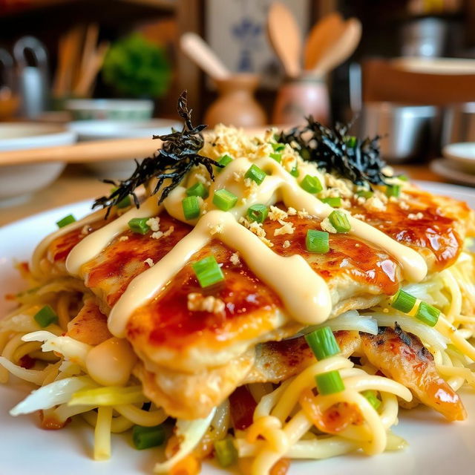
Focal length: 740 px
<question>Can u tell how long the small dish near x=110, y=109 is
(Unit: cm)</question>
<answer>14.1cm</answer>
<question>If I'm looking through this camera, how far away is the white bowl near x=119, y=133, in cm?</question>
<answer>101.3cm</answer>
